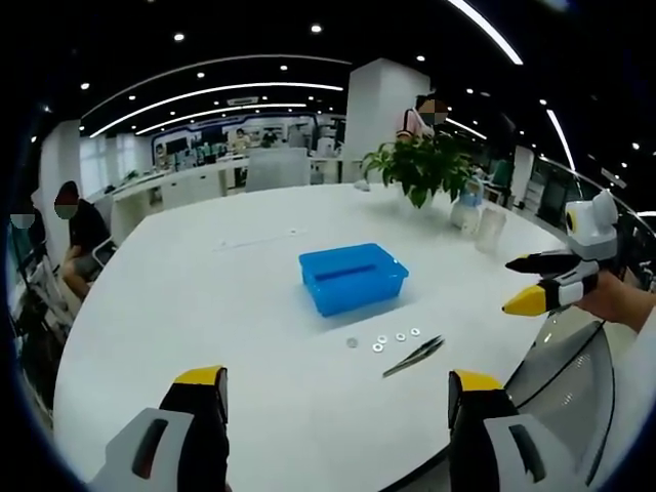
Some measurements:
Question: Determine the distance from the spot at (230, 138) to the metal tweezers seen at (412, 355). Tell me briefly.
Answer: Around 535.5 cm.

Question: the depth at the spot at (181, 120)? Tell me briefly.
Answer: Roughly 311.3 cm.

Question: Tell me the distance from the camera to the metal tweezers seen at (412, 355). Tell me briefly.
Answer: Roughly 28.6 cm from the viewpoint.

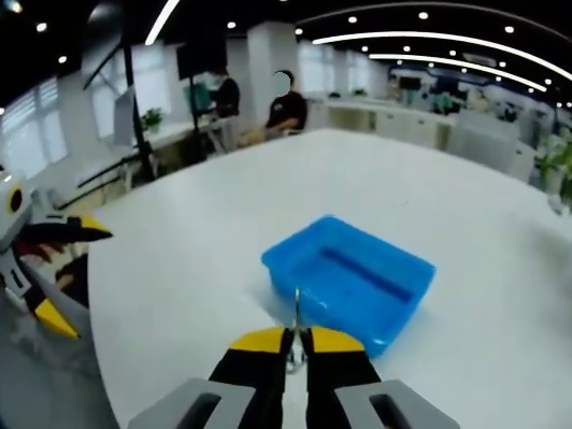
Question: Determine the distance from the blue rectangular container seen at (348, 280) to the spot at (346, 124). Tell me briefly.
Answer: Around 326.6 cm.

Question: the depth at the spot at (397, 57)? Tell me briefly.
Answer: Roughly 387.7 cm.

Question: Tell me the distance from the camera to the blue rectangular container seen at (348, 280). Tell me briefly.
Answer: Roughly 28.2 cm from the viewpoint.

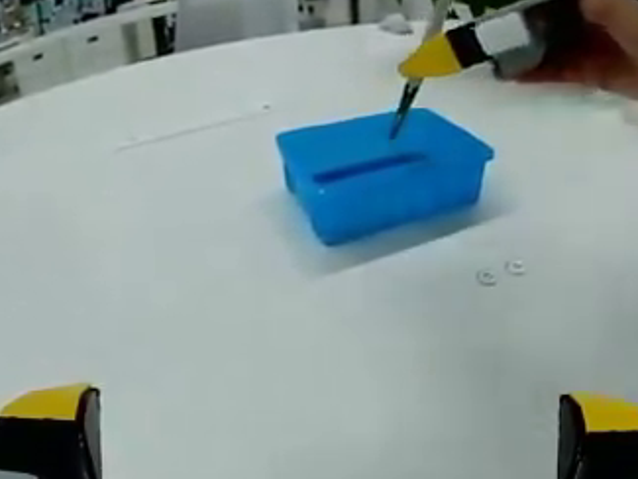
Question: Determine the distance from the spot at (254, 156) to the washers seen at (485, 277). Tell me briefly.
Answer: Around 29.2 cm.

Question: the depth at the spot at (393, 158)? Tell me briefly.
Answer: Roughly 42.9 cm.

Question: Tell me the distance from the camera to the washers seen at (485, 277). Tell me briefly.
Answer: Roughly 29.3 cm from the viewpoint.

